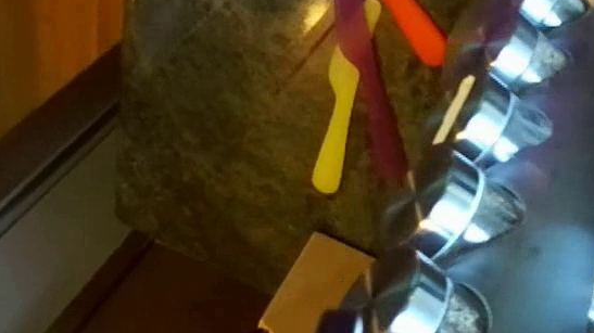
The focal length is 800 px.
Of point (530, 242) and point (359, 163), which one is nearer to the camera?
point (530, 242)

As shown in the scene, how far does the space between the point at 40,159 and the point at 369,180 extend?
0.395 m

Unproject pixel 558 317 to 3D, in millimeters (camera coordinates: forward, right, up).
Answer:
(258, 89, -51)

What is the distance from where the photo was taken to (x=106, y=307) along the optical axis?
705mm

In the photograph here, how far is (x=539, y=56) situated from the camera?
349 mm

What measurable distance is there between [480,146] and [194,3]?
340mm

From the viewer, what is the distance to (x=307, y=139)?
0.619 metres

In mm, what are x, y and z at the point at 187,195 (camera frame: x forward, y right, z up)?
(713, -93, -27)

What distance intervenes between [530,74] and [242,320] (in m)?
0.428

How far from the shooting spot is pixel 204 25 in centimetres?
59.9

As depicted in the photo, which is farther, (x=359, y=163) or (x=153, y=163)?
(x=153, y=163)

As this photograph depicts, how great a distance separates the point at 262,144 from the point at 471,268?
0.393m

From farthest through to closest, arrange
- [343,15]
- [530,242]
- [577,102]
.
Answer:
[343,15] → [577,102] → [530,242]

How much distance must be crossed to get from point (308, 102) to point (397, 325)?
0.382m

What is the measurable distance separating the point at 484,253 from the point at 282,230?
0.430 m

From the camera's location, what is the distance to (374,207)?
631mm

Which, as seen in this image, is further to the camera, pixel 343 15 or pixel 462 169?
pixel 343 15

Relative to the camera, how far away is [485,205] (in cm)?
27.6

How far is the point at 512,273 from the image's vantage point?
263 millimetres

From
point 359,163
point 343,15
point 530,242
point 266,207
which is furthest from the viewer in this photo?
point 266,207

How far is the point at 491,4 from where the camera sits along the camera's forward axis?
39.3 centimetres

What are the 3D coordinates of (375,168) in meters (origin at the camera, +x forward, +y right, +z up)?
(0.608, 0.060, -0.002)

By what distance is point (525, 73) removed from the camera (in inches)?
13.45
